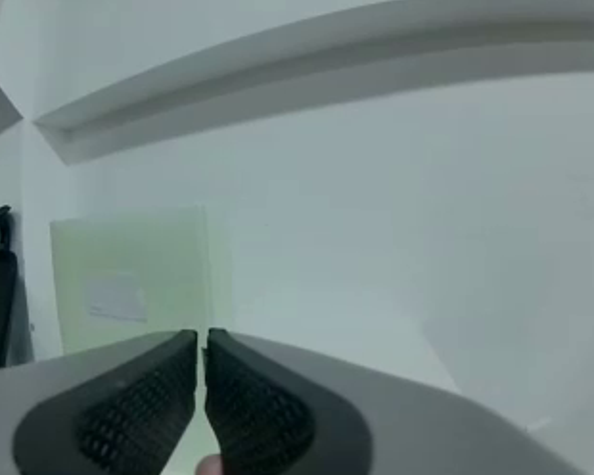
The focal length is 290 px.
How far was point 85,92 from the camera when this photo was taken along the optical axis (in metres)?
0.617

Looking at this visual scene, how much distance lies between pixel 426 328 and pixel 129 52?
105.8cm

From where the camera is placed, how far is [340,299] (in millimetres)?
741

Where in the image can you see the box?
(131, 276)

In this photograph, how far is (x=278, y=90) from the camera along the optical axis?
0.717 meters

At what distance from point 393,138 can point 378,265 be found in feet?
1.003

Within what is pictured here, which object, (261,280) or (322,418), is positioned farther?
(261,280)

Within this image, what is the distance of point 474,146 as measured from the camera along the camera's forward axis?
2.211 ft

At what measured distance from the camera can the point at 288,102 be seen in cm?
71.7

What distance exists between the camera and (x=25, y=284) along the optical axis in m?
0.667

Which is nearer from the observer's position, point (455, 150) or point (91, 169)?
point (455, 150)

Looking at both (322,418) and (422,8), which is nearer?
(322,418)

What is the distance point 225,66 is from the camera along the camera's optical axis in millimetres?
669

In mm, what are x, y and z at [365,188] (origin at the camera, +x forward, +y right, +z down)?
(714, 167, -115)

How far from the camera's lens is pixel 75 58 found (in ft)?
2.015

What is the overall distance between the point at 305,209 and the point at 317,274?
164mm

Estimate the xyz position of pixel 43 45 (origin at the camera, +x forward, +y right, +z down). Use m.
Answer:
(0.628, -0.892, -0.698)

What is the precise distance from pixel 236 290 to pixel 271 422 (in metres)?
0.714
